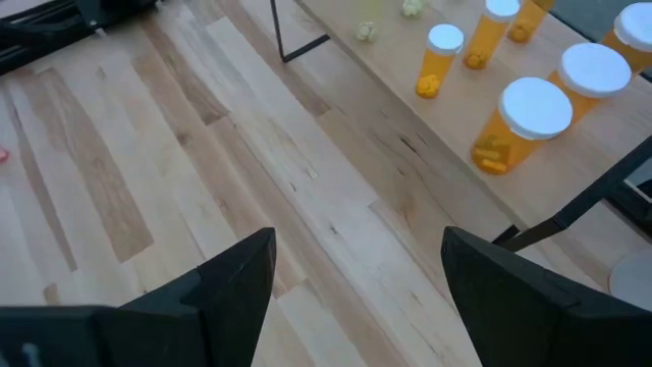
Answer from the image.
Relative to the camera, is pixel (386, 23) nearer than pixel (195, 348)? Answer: no
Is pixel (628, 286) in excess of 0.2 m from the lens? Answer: yes
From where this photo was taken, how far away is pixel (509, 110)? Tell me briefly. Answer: 0.213 m, roughly.
